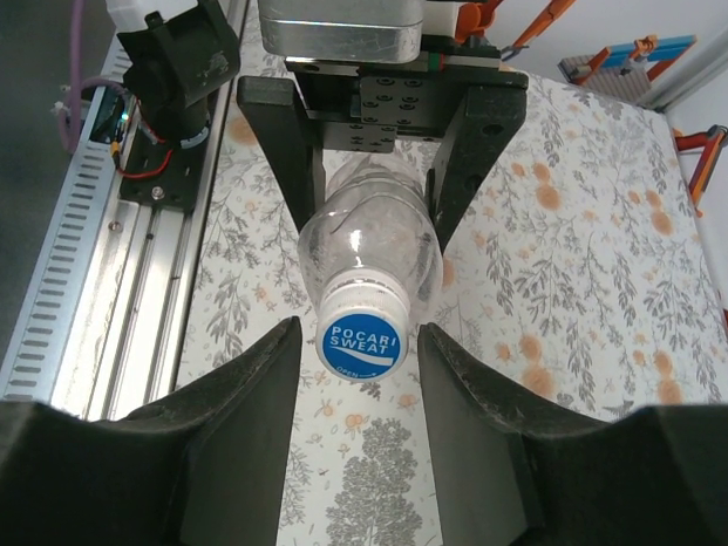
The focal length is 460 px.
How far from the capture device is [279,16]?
0.113m

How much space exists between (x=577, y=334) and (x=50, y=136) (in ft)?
2.020

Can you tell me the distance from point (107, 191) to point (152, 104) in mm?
106

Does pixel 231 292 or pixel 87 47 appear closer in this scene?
pixel 231 292

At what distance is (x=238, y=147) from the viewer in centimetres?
51.0

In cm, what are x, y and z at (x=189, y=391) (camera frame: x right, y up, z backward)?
(-3.3, -2.3, -8.8)

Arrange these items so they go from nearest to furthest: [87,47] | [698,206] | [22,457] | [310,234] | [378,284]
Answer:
[22,457], [378,284], [310,234], [87,47], [698,206]

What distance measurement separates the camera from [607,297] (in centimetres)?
59.8

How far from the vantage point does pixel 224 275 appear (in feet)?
1.482

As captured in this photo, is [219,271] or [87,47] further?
[87,47]

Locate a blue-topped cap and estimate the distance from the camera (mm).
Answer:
(361, 345), 143 mm

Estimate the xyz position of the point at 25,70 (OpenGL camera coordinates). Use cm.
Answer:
(-34.6, 20.6, -46.5)

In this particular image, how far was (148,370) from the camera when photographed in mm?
400

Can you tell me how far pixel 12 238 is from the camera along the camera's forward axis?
0.405 m

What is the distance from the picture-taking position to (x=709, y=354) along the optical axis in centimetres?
61.9

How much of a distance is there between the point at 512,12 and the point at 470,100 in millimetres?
664

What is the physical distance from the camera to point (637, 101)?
0.851m

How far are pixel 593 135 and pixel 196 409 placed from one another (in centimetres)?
78.0
